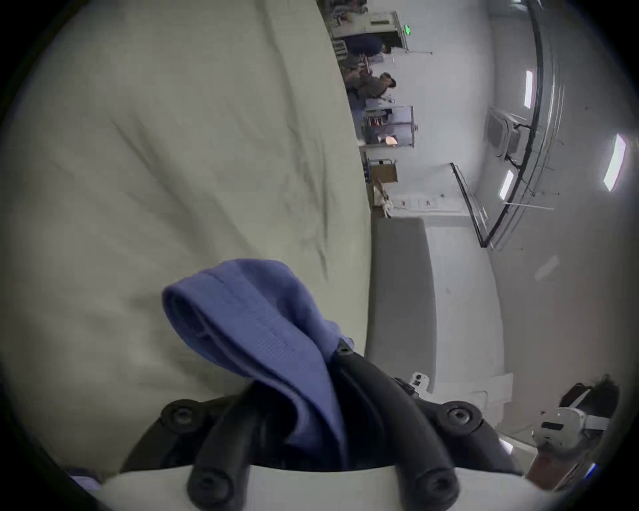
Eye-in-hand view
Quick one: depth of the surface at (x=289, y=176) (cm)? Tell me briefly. 26.5 cm.
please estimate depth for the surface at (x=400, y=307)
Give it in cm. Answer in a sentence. It's 122.3 cm away.
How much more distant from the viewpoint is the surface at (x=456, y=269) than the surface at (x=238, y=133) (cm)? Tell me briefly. Estimated 610.4 cm.
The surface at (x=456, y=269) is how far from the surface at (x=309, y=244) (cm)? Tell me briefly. 805.5 cm
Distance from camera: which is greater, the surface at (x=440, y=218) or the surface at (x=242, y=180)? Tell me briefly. The surface at (x=440, y=218), I'd say.
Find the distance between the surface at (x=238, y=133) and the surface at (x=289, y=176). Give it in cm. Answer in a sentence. I'd say 11.6 cm.
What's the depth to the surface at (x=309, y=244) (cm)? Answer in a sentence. The depth is 33.9 cm.
